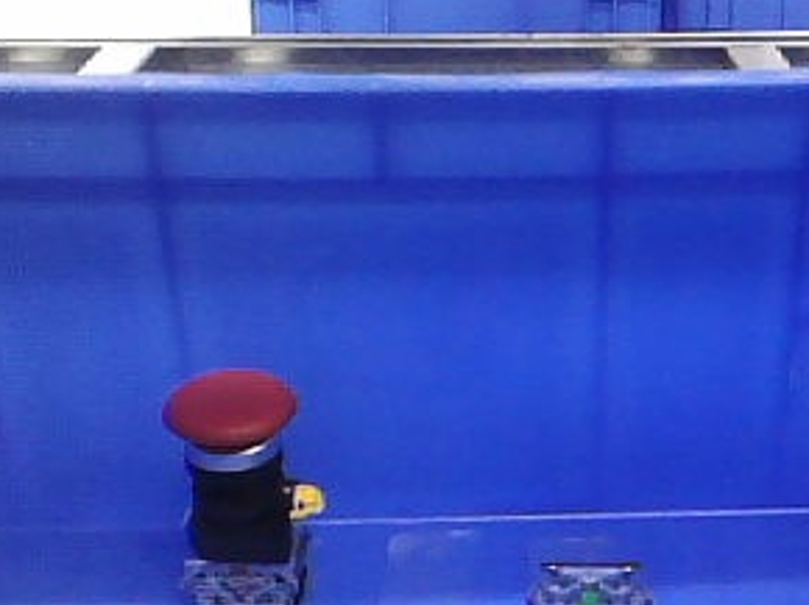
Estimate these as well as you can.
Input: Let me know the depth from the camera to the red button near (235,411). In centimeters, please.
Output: 39.6 centimeters
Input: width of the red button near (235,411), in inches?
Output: 1.5 inches
